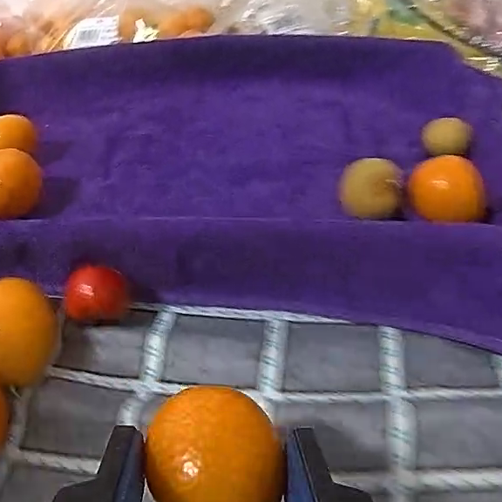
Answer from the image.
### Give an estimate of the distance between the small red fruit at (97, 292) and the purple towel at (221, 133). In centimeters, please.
14.8 cm

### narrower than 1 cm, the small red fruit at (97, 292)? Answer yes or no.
No

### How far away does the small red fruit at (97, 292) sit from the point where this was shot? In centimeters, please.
19.3 cm

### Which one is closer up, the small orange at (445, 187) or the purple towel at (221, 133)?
The small orange

